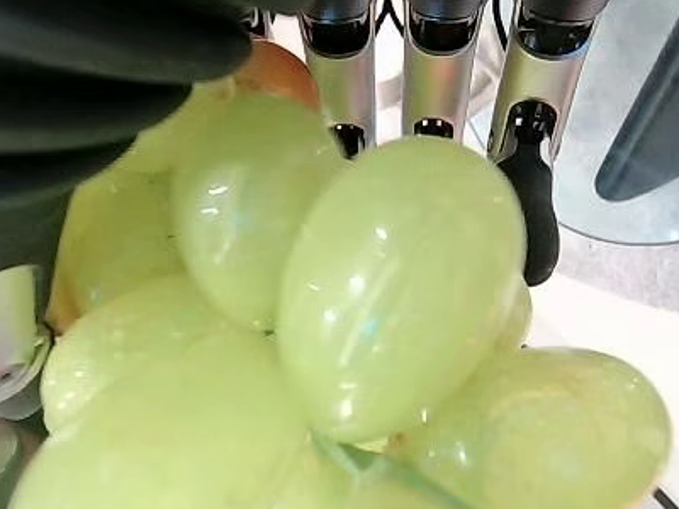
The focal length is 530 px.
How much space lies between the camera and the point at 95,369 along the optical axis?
6.6 centimetres

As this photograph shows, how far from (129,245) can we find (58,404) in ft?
0.07

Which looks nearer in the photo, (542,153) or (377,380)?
(377,380)

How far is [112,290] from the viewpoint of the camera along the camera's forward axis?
0.08 meters

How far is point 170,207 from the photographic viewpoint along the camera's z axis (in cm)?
7.4

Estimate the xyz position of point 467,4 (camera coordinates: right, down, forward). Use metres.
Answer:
(0.025, -0.048, 0.102)

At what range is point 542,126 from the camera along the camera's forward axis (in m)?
0.12

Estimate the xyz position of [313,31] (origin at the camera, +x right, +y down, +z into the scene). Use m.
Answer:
(-0.005, -0.045, 0.112)

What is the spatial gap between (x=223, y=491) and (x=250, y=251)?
25 millimetres

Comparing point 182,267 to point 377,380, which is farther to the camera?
point 182,267

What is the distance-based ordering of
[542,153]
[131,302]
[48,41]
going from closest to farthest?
1. [48,41]
2. [131,302]
3. [542,153]

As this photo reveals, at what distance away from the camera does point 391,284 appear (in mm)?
51

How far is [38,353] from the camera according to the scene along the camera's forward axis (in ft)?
0.29

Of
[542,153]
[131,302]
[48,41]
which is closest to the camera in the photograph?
[48,41]

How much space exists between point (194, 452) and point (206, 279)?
0.062ft

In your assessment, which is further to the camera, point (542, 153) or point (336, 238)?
point (542, 153)

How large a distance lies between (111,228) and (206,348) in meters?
0.03

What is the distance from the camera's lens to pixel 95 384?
2.59 inches

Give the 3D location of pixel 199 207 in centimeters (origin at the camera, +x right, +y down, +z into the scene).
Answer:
(-1.6, -0.5, 6.4)

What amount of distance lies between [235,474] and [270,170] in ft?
0.11

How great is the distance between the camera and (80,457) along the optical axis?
2.25 inches

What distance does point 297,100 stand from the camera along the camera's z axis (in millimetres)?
83

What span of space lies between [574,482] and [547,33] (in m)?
0.08
